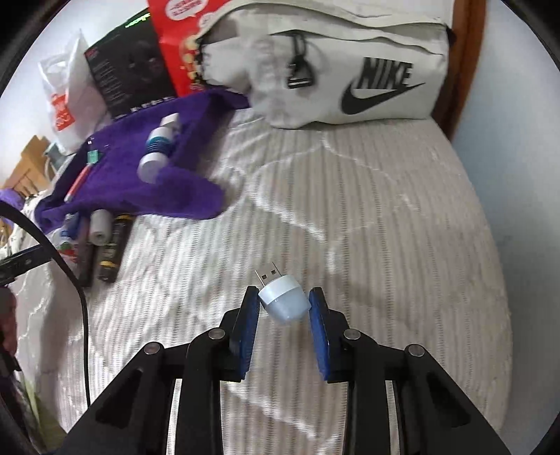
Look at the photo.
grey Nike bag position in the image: (350, 70)
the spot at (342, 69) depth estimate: 0.170 m
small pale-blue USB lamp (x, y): (285, 303)
